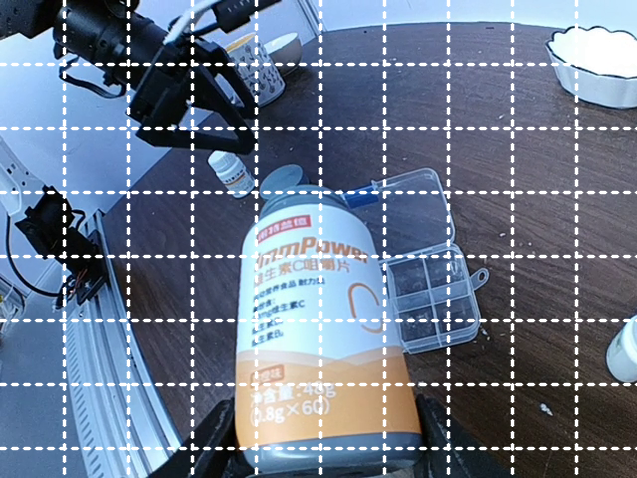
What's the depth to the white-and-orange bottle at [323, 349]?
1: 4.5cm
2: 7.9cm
2
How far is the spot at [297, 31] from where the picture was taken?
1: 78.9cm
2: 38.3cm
1
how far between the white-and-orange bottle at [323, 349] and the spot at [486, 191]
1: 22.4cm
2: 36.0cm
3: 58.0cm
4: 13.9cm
1
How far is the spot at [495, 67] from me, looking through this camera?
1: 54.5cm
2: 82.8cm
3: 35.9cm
3
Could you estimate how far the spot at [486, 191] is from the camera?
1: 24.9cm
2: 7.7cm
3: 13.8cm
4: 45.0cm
1
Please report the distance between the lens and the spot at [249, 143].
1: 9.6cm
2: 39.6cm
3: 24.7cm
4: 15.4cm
3
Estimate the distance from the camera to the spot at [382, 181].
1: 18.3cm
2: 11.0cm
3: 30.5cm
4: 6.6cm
3
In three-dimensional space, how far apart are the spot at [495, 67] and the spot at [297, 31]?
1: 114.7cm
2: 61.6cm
2
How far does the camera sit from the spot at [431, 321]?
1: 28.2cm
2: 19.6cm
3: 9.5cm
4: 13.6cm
2
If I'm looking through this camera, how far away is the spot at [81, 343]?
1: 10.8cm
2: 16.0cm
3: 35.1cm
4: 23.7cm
3
